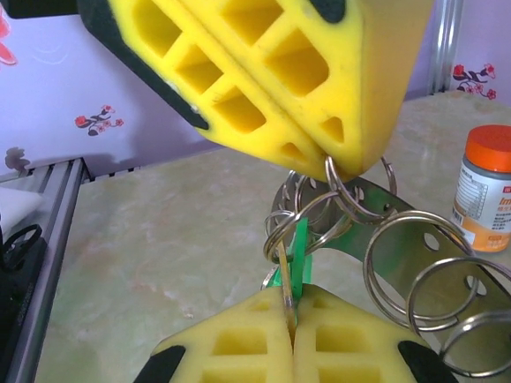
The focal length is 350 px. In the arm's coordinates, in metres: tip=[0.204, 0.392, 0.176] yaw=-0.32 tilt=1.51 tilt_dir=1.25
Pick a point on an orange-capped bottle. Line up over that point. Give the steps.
Orange-capped bottle: pixel (500, 153)
Going straight down, the gripper lands at: (291, 306)
Error right in the image ≈ 0.162 m
Error up in the image ≈ 0.173 m
Image right, in the arm's axes = (cos(yaw), sin(yaw)) = (cos(-0.32), sin(-0.32)) = (0.949, -0.315)
Image up, in the arm's axes = (-sin(yaw), cos(yaw)) = (0.315, 0.949)
Move = error right × image right + error up × image up = 0.162 × (0.949, -0.315) + 0.173 × (0.315, 0.949) = (0.208, 0.113) m
Goal = tip + move = (0.204, 0.392) + (0.208, 0.113) = (0.412, 0.505) m
Distance to move = √(0.208² + 0.113²) = 0.237 m
Lined up before the move (within 0.02 m)? 0.237 ≥ 0.02, so no
